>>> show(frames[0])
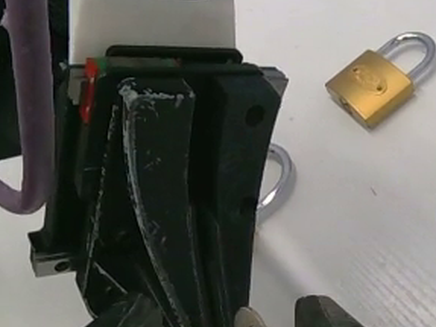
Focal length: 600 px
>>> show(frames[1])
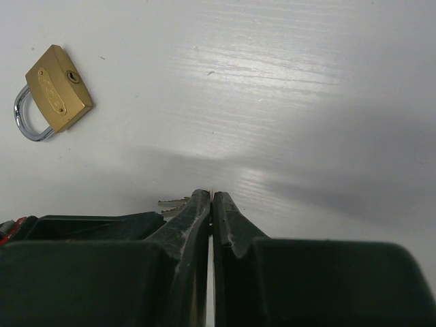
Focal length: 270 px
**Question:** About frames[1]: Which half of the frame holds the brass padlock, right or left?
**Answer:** left

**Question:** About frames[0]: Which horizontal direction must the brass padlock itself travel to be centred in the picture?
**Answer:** left

